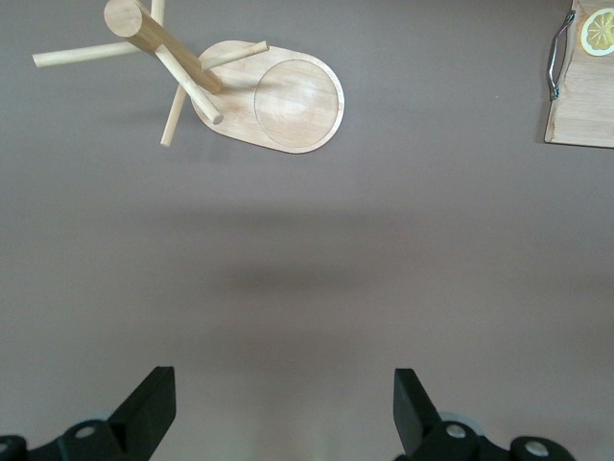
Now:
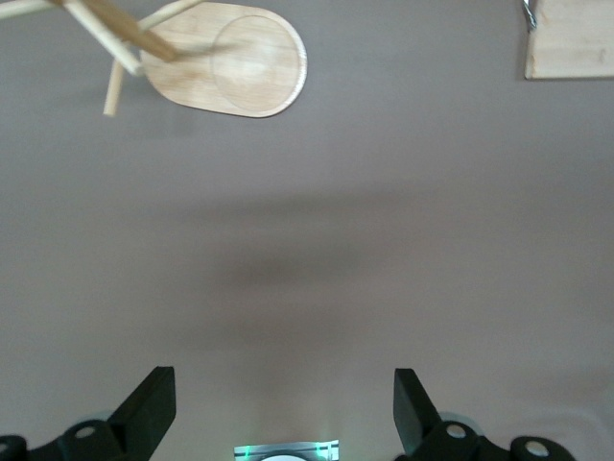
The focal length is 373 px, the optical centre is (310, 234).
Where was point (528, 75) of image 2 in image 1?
[547, 139]
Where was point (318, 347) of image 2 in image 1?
[324, 377]
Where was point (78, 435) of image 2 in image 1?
on the gripper
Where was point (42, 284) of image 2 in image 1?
[61, 292]
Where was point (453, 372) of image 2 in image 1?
[452, 413]
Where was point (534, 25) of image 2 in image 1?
[557, 95]
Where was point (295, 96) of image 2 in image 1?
[329, 137]
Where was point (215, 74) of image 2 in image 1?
[257, 109]
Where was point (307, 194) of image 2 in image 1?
[330, 229]
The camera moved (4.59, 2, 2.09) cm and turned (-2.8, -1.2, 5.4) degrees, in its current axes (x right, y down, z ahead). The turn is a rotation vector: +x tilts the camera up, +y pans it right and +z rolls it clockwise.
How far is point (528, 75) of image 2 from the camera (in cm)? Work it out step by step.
In image 1: (547, 139)
Lens distortion: small
Corrected for the turn = (547, 139) rotated by (2.8, 1.2, -5.4) degrees = (551, 95)
Disparity in x = 551 - 528 = 23 px
Pixels from centre = 551 - 310 = 241 px
Depth = (focal length * move right - pixels from centre * move ahead) / disparity = (373 * 4.59 - 241 * 2.09) / 23 = (1712.07 - 503.69) / 23 = 1208.38 / 23 = 52.5 cm
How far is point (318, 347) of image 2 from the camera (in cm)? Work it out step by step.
In image 1: (324, 377)
Lens distortion: small
Corrected for the turn = (324, 377) rotated by (2.8, 1.2, -5.4) degrees = (344, 354)
Disparity in x = 344 - 318 = 26 px
Pixels from centre = 344 - 310 = 34 px
Depth = (focal length * move right - pixels from centre * move ahead) / disparity = (373 * 4.59 - 34 * 2.09) / 26 = (1712.07 - 71.06) / 26 = 1641.01 / 26 = 63.1 cm
